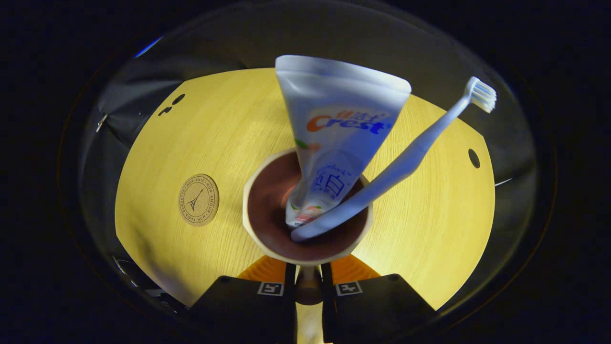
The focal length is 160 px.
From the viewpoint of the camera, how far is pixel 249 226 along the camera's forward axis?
0.09 metres

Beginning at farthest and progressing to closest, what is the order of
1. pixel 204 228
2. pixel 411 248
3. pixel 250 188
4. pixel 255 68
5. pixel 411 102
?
1. pixel 255 68
2. pixel 411 102
3. pixel 204 228
4. pixel 411 248
5. pixel 250 188

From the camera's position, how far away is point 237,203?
0.19m

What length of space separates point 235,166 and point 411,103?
1.215 ft

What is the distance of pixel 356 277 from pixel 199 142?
307 mm

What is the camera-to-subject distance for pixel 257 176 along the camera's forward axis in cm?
10.0

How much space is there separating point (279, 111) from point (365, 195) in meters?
0.22

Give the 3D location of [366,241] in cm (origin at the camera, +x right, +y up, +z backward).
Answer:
(7.8, -9.5, -16.9)

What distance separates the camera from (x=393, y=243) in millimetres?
165

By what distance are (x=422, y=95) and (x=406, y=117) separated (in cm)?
11.5

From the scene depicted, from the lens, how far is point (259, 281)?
6.5cm

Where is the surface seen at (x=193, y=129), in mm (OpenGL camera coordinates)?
(-230, 108, -238)

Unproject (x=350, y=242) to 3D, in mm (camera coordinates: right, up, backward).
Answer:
(28, -48, -87)

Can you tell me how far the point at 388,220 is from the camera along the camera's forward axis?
0.18 m

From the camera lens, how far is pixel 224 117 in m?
0.24

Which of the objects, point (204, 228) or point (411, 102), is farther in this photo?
point (411, 102)

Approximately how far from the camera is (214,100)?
261 mm

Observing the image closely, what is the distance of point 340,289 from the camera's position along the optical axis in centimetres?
5.8

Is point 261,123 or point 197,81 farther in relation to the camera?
point 197,81

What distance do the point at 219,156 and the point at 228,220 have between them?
0.11 meters

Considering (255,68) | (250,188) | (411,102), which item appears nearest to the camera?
(250,188)

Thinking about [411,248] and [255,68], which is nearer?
[411,248]

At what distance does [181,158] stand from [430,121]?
507 millimetres
